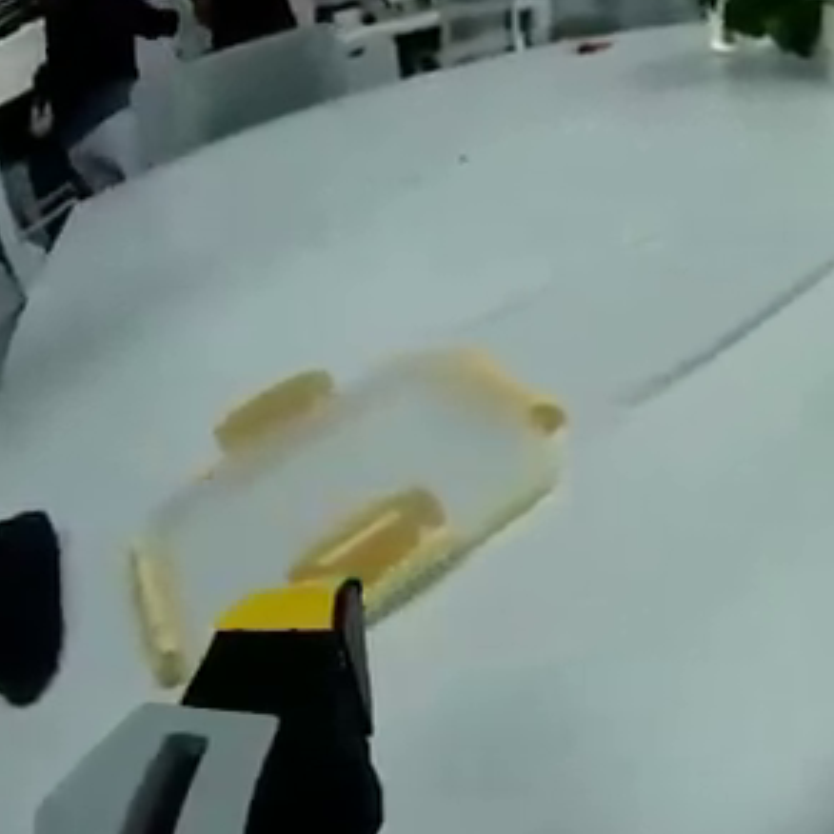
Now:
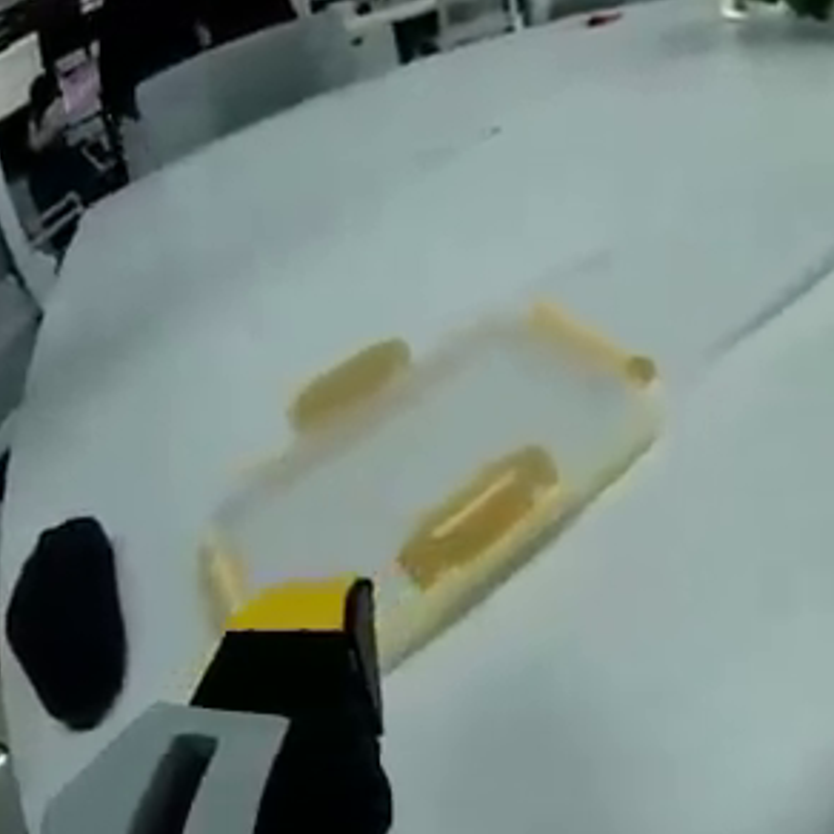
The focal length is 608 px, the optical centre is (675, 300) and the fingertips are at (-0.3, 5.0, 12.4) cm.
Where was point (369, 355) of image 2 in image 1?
[291, 385]
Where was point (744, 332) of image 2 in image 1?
[661, 383]
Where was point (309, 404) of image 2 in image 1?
[236, 425]
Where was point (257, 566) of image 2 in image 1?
[186, 573]
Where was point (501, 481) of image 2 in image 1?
[384, 519]
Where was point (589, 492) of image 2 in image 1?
[478, 535]
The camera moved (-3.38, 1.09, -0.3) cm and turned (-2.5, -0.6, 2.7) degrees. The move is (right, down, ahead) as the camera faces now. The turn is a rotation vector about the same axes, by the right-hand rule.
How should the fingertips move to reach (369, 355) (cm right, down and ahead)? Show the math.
In image 1: (291, 385)
Lens distortion: too large to triangulate
Estimated depth ~ 22.6 cm
Right of the camera ~ -12.5 cm
Down from the camera ~ 2.2 cm
Offset = (right, down, depth) - fingertips = (-12.5, 2.2, 22.6) - (-0.3, 5.0, 12.4) = (-12.2, -2.8, 10.2) cm
Between the fingers? no
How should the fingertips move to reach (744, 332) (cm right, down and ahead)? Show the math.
In image 1: (661, 383)
Lens distortion: small
With the camera's turn undone = (661, 383) rotated by (2.5, 0.6, -2.7) degrees = (671, 357)
Shift in x = 671 - 744 = -73 px
Pixels from centre = 671 - 675 = -4 px
Depth = (focal length * move right - pixels from centre * move ahead) / shift = (608 * (-3.38) - (-4) * (-0.3)) / (-73) = (-2055.04 - 1.2) / (-73) = -2056.24 / (-73) = 28.2 cm
Right of the camera = (x - centre x) * depth / focal length = (744 - 675) * 28.2 / 608 = 3.2 cm
Down from the camera = (y - centre y) * depth / focal length = (332 - 300) * 28.2 / 608 = 1.5 cm
Offset = (right, down, depth) - fingertips = (3.2, 1.5, 28.2) - (-0.3, 5.0, 12.4) = (3.5, -3.5, 15.8) cm
Between the fingers? no
